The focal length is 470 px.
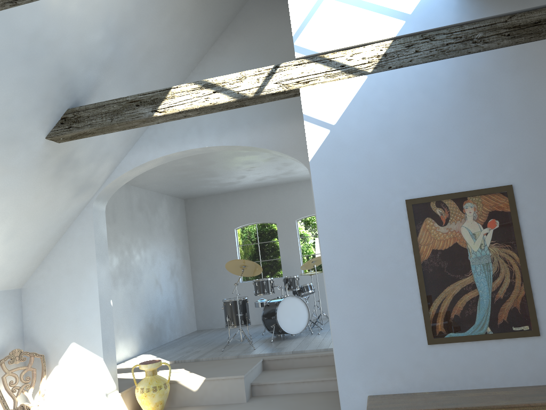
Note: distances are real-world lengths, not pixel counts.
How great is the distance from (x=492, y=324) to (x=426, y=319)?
1.44 ft

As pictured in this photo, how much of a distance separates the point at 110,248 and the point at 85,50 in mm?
4269

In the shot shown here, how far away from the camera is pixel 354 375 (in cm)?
346

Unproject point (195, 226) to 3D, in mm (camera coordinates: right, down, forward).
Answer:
(-1745, 477, 10707)

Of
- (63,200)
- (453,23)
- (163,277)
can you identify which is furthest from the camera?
(163,277)

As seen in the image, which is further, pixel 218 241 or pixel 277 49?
pixel 218 241

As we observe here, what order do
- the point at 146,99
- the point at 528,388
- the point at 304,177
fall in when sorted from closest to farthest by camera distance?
the point at 528,388 < the point at 146,99 < the point at 304,177

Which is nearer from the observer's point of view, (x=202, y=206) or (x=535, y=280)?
(x=535, y=280)

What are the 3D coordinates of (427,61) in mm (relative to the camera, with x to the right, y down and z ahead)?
(1168, -1087, 3578)

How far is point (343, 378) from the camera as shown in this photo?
11.4ft

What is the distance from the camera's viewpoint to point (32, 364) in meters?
5.49

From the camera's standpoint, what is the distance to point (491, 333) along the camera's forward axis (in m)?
3.27

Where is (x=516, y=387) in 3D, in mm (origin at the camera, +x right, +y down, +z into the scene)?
(1651, 1235, 3207)

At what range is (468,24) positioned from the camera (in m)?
3.53

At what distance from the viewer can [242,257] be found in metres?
10.5

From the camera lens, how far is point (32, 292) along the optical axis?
558cm

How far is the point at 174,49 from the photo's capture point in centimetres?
487

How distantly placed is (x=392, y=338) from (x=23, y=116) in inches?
134

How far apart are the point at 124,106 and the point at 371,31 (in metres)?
2.16

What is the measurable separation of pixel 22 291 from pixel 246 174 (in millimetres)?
4369

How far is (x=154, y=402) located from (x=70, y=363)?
3.49 ft

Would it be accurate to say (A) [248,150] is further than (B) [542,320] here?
Yes

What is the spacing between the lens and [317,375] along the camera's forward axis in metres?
5.88
